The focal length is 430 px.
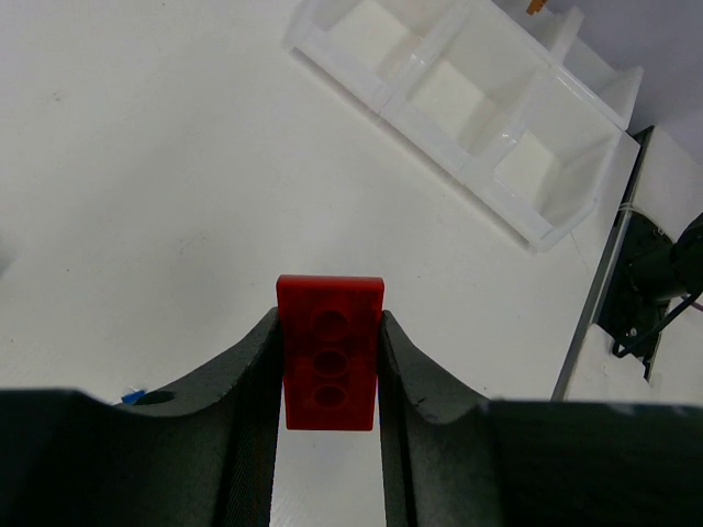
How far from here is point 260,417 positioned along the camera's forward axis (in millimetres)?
102

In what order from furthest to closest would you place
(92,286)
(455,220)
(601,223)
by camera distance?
(601,223) → (455,220) → (92,286)

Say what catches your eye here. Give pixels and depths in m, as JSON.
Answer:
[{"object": "red plate", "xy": [331, 374], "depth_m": 0.140}]

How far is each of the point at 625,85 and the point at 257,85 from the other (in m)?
0.483

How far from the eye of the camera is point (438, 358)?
42.2 cm

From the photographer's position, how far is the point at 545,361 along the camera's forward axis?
0.468 meters

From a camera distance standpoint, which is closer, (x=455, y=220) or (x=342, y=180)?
(x=342, y=180)

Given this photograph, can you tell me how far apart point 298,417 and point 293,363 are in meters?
0.023

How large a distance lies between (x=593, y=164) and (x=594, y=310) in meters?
0.173

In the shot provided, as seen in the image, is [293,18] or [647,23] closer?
[293,18]

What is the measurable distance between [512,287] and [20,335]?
45.6 cm

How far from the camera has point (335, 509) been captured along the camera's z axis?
34.7 cm

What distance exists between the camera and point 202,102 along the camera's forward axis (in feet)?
1.353

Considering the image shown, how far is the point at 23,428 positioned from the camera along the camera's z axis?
3.4 cm

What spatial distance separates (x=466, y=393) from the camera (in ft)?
0.261

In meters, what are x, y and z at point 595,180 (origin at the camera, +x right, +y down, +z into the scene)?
(0.272, -0.095, 0.471)

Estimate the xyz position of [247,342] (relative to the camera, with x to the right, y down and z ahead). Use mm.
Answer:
(-26, 20, 111)

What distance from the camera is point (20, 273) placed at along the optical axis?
31.7cm
